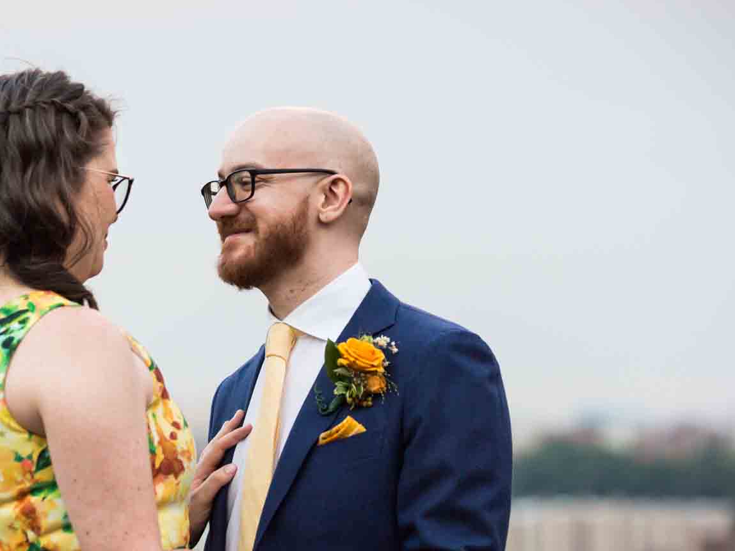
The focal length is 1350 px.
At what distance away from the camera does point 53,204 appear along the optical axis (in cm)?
261

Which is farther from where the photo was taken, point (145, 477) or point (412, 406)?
point (412, 406)

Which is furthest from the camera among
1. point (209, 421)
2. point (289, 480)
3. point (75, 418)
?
point (209, 421)

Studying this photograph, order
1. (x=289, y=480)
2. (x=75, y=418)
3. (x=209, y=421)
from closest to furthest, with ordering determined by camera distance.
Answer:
(x=75, y=418) → (x=289, y=480) → (x=209, y=421)

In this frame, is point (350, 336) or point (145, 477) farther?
point (350, 336)

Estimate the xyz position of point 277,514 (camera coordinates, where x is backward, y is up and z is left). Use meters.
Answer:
(-2.95, -0.53, 0.20)

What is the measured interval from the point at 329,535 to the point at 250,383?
604 mm

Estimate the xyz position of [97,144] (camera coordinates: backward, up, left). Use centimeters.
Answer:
(-274, 27, 55)

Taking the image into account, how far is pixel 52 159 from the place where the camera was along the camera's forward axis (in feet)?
8.67

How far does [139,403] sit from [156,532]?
0.24 metres

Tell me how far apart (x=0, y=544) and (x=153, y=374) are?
0.43 metres

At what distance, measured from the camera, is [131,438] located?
7.87ft

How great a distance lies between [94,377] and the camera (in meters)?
2.38

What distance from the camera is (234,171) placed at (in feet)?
10.9

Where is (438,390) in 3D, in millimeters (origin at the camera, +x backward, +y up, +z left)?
(-2974, -252, -157)

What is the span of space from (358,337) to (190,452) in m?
0.61

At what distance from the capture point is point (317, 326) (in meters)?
3.23

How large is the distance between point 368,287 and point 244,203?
0.36 meters

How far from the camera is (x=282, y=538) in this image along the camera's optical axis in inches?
116

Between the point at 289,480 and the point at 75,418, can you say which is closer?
the point at 75,418

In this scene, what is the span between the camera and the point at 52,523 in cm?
244

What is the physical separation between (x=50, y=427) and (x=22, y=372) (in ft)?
0.39

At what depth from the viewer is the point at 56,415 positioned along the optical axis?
2.35 meters
